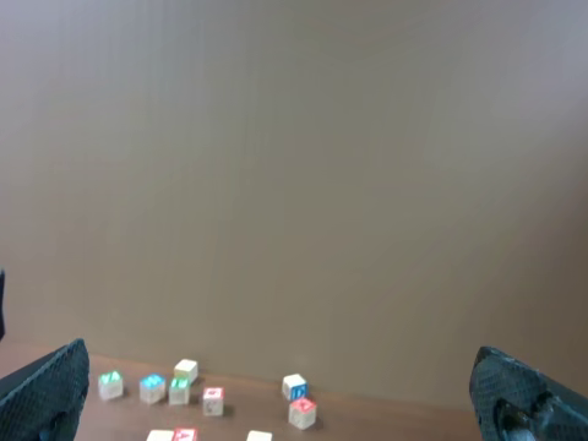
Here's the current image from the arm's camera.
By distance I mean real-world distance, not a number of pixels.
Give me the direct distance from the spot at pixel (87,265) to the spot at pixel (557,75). about 32.9 in
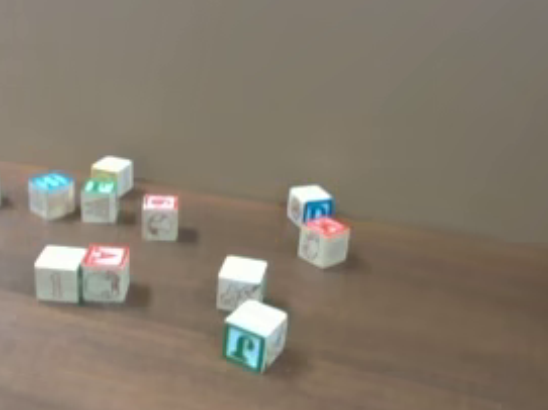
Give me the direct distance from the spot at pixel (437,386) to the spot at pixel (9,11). about 20.4 in
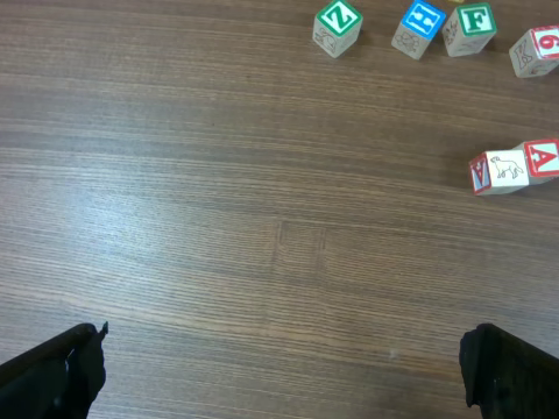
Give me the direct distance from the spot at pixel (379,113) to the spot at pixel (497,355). about 10.8 in
